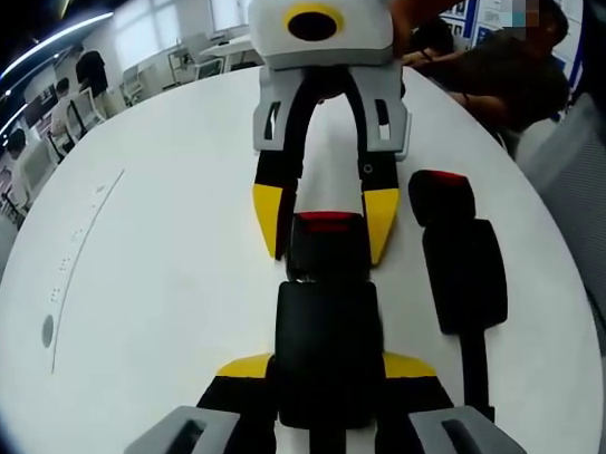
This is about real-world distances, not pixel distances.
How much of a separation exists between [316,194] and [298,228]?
0.200ft

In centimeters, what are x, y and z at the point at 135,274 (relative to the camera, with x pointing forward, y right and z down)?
(16.4, -14.5, 3.8)

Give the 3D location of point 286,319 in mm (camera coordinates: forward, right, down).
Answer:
(103, -8, 42)

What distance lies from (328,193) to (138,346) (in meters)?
0.195

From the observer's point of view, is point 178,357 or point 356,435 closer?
point 356,435

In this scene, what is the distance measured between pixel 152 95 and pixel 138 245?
4256 millimetres

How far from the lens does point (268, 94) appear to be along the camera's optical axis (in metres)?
0.141

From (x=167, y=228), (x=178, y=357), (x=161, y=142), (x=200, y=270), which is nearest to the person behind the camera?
(x=178, y=357)

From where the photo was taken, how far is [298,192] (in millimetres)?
201

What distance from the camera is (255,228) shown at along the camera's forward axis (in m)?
0.181

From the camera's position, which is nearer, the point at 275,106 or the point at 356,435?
the point at 356,435

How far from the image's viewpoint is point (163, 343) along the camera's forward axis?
128 millimetres

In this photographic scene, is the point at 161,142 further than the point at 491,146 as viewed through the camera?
Yes

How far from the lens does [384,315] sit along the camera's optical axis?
0.130 meters

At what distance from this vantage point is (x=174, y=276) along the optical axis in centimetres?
16.0

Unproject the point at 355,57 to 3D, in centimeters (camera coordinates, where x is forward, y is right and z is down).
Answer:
(11.2, 2.8, -10.1)

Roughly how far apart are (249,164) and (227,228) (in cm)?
8.2

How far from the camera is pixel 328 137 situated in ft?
0.828

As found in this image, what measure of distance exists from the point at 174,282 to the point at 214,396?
114mm

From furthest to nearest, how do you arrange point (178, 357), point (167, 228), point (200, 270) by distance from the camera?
point (167, 228) → point (200, 270) → point (178, 357)

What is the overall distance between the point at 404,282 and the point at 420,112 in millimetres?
284

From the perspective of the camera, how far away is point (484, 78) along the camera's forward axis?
0.487 m

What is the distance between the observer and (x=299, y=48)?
0.348ft
